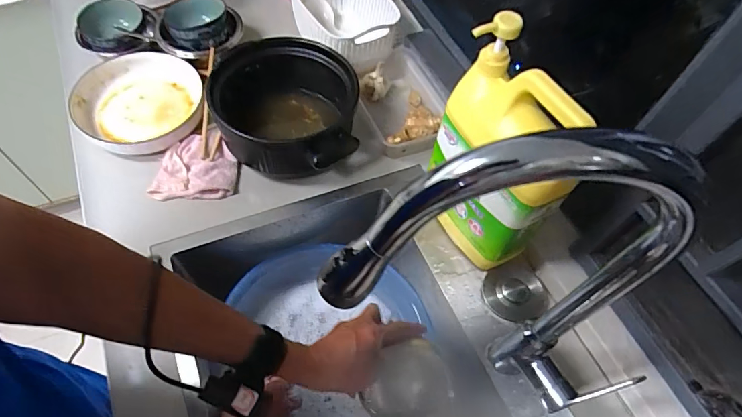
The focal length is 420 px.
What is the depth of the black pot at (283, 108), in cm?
68.1
